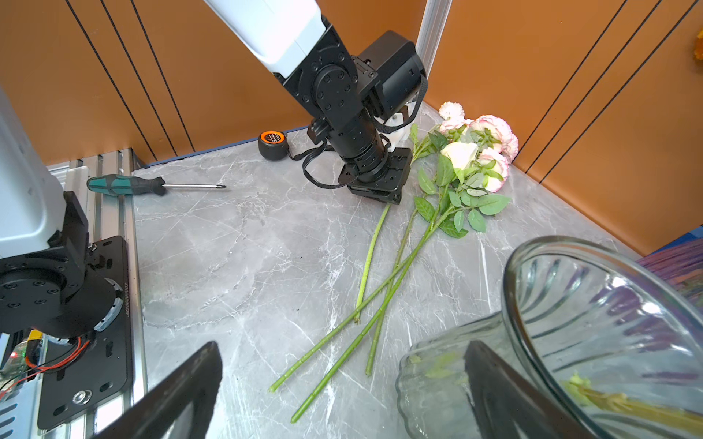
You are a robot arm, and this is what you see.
Input: Okay, how far behind the point at [155, 422] does the point at [470, 41] sit?
A: 52.4 cm
B: 25.8 cm
C: 12.7 cm
D: 106.2 cm
Output: A
Input: What distance is the point at [377, 105] from the camera at?
A: 27.3 cm
B: 58.7 cm
Output: A
Input: Report the depth value at the point at [564, 349].
A: 26.7 cm
B: 15.3 cm
C: 46.5 cm
Output: B
Input: is the point at [102, 308] more distant from the lens than the point at [342, 22]
A: Yes
B: No
Output: B
Input: Give me the range from the camera to the point at [605, 254].
A: 13.5 cm
B: 6.5 cm
Output: A
Input: I want to know how far the point at [377, 105] is from the point at [102, 308].
A: 17.1 cm
B: 170.0 cm
C: 79.0 cm
D: 36.7 cm
Output: D
